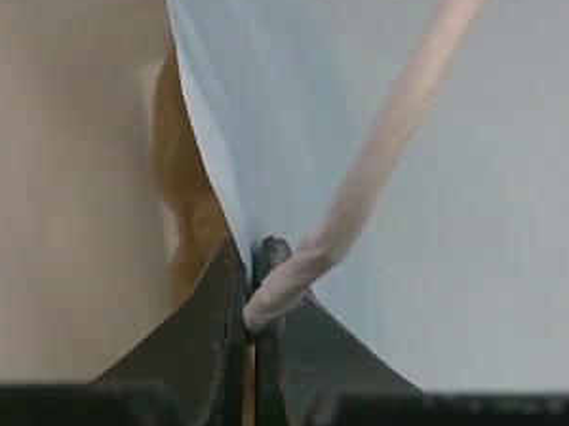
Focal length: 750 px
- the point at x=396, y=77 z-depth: 44 cm
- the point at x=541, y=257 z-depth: 42 cm
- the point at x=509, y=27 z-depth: 42 cm
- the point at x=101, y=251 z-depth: 39 cm
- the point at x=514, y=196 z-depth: 42 cm
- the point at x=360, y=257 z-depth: 44 cm
